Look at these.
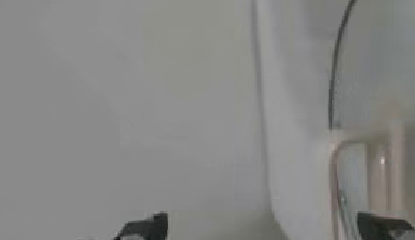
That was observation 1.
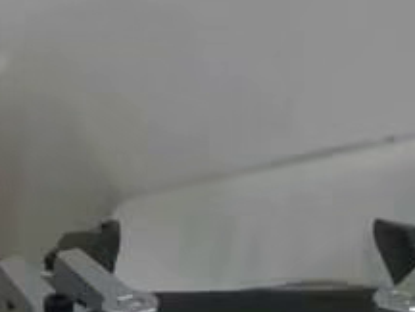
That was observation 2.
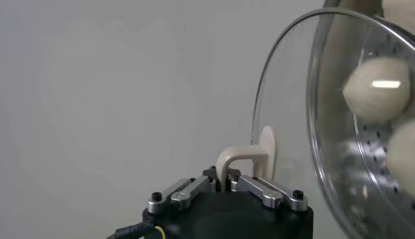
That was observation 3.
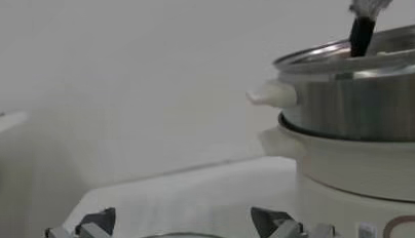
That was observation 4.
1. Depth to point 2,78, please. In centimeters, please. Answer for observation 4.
69.7 cm.
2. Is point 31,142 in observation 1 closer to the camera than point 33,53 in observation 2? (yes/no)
Yes.
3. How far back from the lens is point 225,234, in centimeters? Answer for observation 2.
60.9 cm.
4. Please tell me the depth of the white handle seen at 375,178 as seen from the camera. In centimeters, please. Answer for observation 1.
33.6 cm.
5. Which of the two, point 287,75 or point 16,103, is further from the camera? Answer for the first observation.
Point 16,103.
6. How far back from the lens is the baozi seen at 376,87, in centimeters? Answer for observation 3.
23.9 cm.
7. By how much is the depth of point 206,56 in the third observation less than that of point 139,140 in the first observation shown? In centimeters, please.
13.6 cm.
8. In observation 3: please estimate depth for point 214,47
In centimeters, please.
52.4 cm.
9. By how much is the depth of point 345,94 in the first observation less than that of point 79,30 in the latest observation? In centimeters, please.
31.1 cm.
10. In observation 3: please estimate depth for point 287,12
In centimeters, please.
49.3 cm.
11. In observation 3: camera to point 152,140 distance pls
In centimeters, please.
58.5 cm.
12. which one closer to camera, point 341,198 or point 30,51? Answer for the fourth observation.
Point 341,198.
